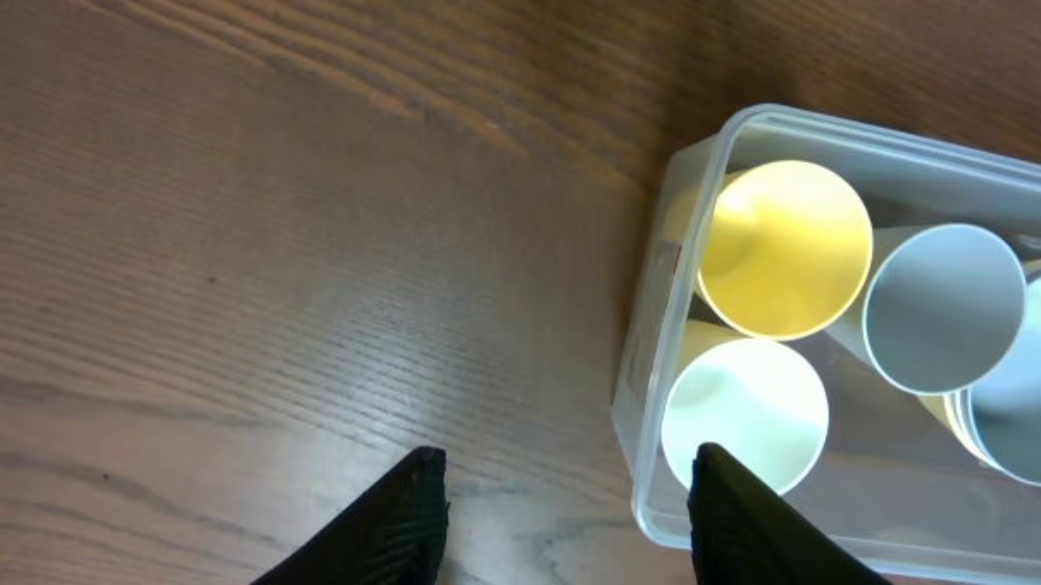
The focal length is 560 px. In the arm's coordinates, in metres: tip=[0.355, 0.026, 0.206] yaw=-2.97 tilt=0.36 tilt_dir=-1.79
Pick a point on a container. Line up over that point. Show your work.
Container: at (928, 515)
Spot straight below the gripper: (498, 286)
Error right in the image ≈ 0.283 m
Error up in the image ≈ -0.156 m
Image right, in the arm's axes = (cos(yaw), sin(yaw)) = (cos(-2.97), sin(-2.97)) = (-0.985, -0.171)
Image up, in the arm's axes = (-sin(yaw), cos(yaw)) = (0.171, -0.985)
Move = error right · image right + error up · image up = 0.283 · (-0.985, -0.171) + (-0.156) · (0.171, -0.985) = (-0.305, 0.105) m
New position = tip + move = (0.355, 0.026) + (-0.305, 0.105) = (0.050, 0.131) m
Length of the move = √((-0.305)² + 0.105²) = 0.323 m
Lined up already (within 0.02 m)? 0.323 ≥ 0.02, so no
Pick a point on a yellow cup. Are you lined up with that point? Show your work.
Yellow cup: at (783, 273)
Spot straight below the gripper: (498, 286)
Error right in the image ≈ 0.139 m
Error up in the image ≈ 0.012 m
Image right, in the arm's axes = (cos(yaw), sin(yaw)) = (cos(-2.97), sin(-2.97)) = (-0.985, -0.171)
Image up, in the arm's axes = (-sin(yaw), cos(yaw)) = (0.171, -0.985)
Move = error right · image right + error up · image up = 0.139 · (-0.985, -0.171) + 0.012 · (0.171, -0.985) = (-0.135, -0.036) m
New position = tip + move = (0.355, 0.026) + (-0.135, -0.036) = (0.220, -0.010) m
Length of the move = √((-0.135)² + (-0.036)²) = 0.140 m
Lined up (within 0.02 m)? 0.140 ≥ 0.02, so no
